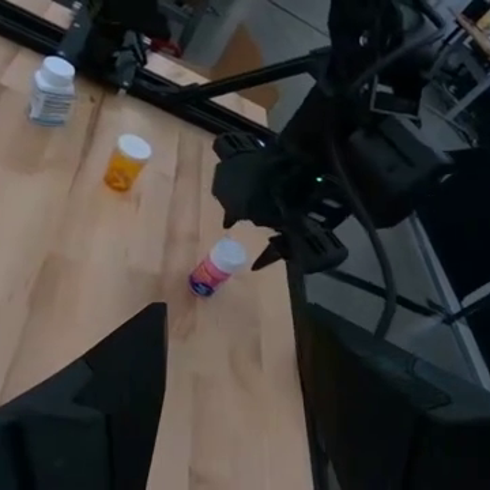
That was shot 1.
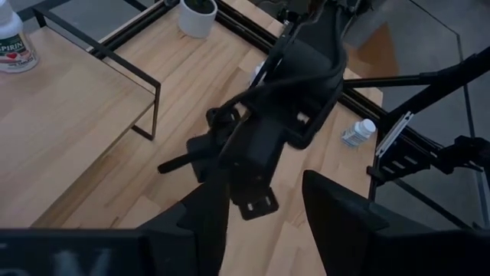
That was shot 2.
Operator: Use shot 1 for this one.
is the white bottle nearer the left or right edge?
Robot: left
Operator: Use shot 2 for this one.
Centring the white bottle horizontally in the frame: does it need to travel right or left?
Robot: left
